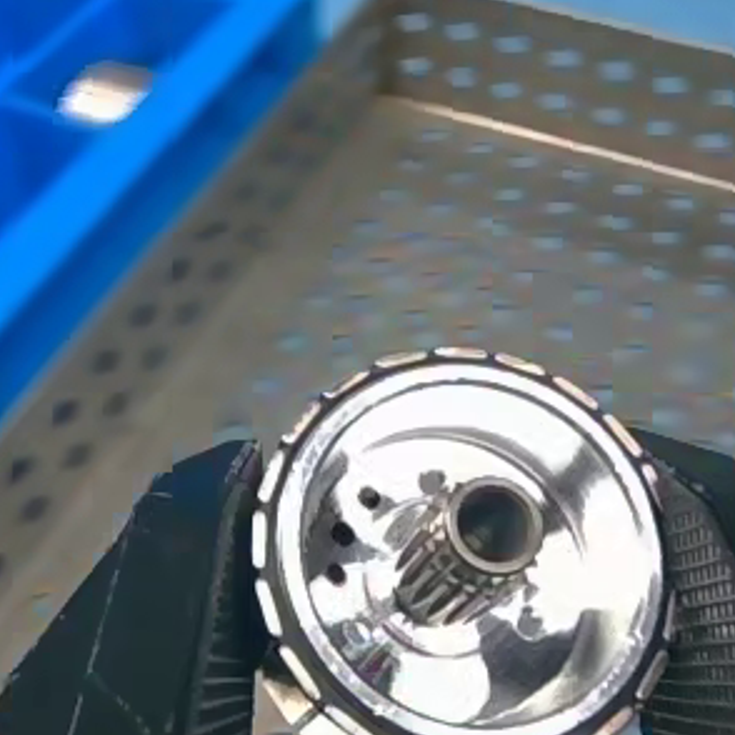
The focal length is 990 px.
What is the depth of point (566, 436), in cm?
9.3
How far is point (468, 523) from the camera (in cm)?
8.6
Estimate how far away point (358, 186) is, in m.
0.310
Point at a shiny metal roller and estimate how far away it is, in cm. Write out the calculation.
Pixel: (463, 583)
Edge pixels: (258, 586), (662, 548)
Span in the image = sqrt((662 - 258)**2 + (586 - 548)**2) = 406 px
Real span ~ 3.5 cm
Depth = focal length * real span / span in the image = 990 * 3.5 / 406 = 8.5 cm
